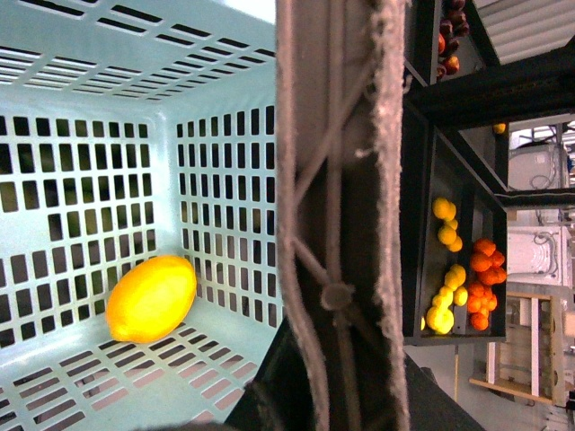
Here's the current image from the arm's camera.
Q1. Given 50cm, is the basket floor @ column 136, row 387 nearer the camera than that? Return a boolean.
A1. True

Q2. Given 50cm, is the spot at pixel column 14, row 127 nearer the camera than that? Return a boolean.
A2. True

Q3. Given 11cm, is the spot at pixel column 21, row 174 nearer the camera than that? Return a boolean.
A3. False

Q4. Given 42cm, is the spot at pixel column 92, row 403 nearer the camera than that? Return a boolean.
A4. True

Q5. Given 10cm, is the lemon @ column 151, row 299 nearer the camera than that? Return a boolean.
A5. False

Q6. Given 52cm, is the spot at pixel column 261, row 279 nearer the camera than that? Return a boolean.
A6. True

